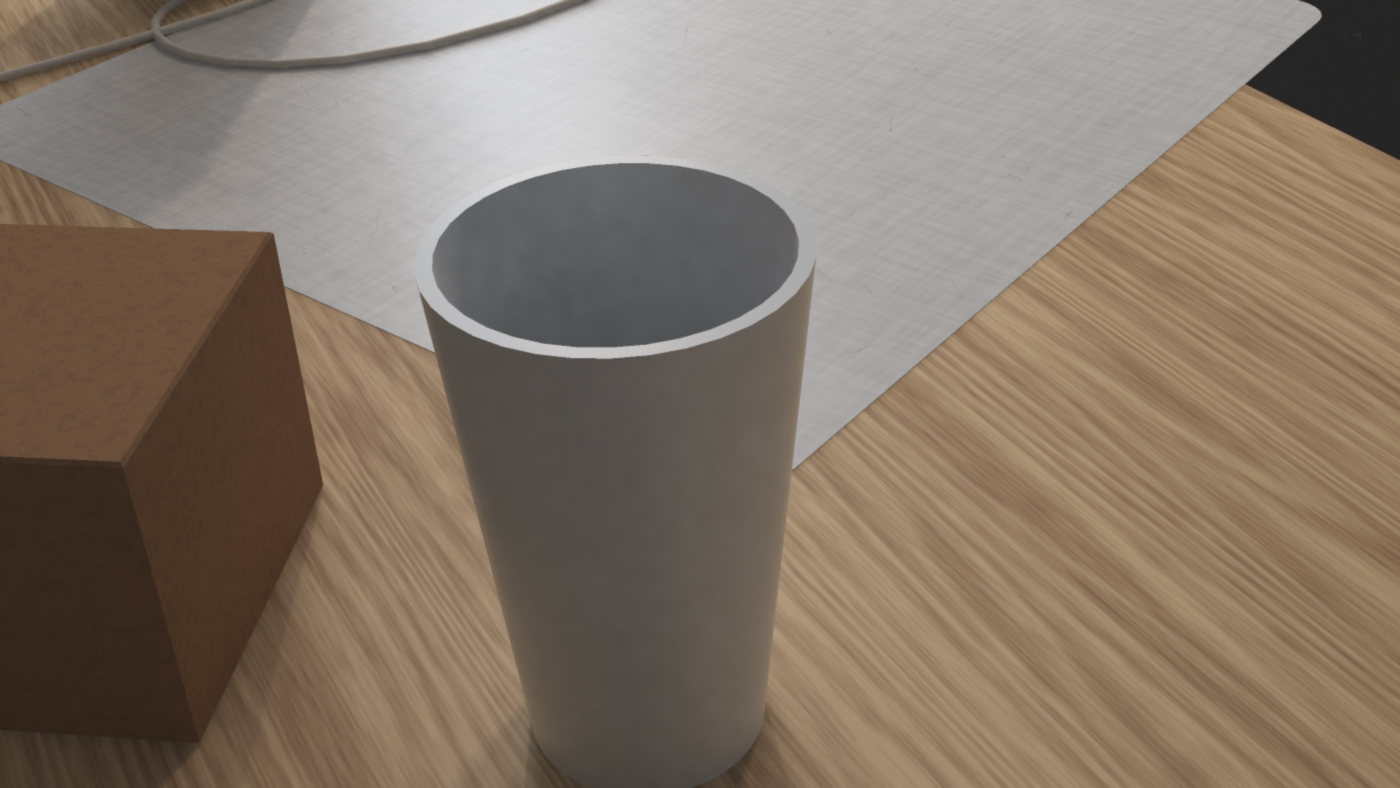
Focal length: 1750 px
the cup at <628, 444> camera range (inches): 11.0
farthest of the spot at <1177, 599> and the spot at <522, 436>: spot at <1177, 599>
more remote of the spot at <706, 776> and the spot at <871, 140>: spot at <871, 140>
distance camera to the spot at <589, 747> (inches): 13.1
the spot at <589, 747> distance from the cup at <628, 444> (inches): 3.1
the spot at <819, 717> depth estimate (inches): 14.0
